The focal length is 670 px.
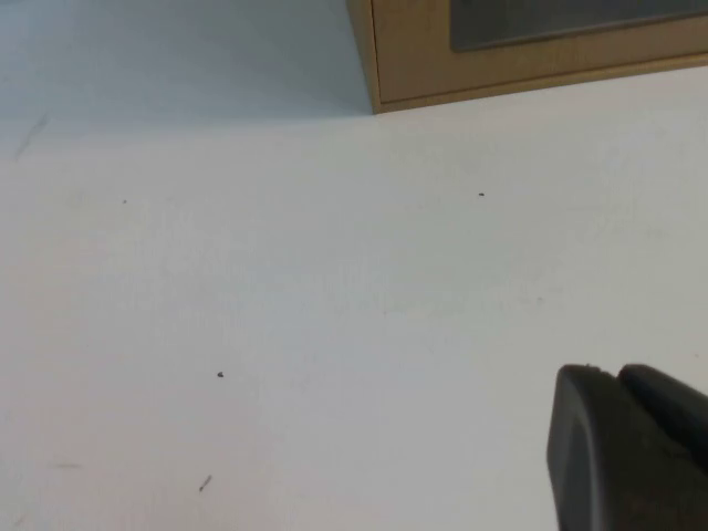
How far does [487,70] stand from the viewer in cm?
36.0

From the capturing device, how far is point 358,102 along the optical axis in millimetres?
381

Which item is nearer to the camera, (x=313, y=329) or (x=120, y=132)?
(x=313, y=329)

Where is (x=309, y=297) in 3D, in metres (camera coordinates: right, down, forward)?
(-0.020, 0.011, 0.291)

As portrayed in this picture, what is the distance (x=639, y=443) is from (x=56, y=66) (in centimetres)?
44.3

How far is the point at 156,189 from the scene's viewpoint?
348 mm

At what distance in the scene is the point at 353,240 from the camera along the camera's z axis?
31.1 centimetres

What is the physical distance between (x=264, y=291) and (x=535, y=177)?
143 millimetres

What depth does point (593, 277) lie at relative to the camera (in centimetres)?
28.4

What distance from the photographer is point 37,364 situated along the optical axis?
27.9cm

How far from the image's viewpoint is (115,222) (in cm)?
33.3

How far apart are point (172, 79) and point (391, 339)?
237 mm

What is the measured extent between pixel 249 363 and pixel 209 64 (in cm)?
22.5

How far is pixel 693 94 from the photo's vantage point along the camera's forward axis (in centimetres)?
36.0

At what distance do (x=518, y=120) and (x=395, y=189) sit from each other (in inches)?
3.27

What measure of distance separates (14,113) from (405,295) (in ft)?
0.904

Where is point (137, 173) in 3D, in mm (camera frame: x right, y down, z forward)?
(-116, -52, 358)

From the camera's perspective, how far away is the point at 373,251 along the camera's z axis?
1.001 feet

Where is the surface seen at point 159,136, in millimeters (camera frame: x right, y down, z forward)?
(-110, -75, 377)
